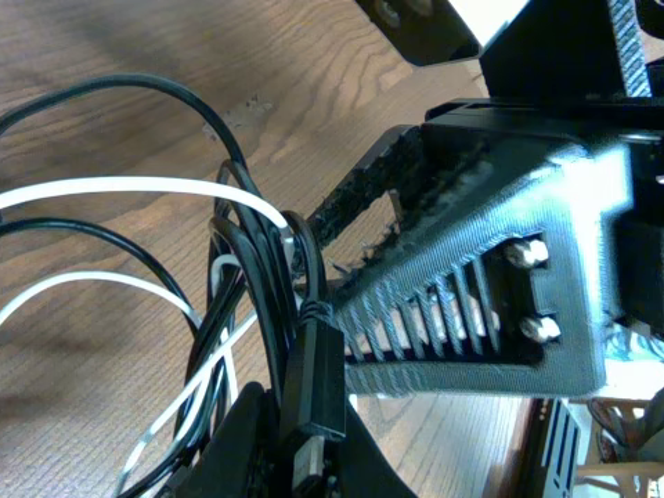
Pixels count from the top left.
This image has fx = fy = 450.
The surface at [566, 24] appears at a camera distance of 119 millimeters.
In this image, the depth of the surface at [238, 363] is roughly 282 millimeters.
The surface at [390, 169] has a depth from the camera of 155 millimeters.
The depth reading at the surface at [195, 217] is 295 millimeters.
